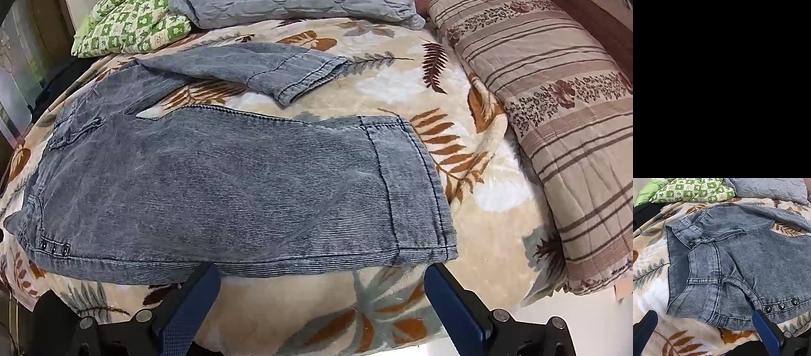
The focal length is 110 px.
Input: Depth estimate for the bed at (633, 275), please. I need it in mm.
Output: I'd estimate 233 millimeters.
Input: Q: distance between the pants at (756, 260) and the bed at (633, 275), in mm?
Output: The distance is about 307 millimeters.
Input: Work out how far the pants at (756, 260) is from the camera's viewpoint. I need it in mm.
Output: Roughly 223 millimeters from the viewpoint.
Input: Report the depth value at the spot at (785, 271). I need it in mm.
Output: Its depth is about 211 millimeters.
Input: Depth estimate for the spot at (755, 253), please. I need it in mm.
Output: About 236 millimeters from the camera.
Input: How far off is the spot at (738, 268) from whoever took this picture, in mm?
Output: About 211 millimeters.
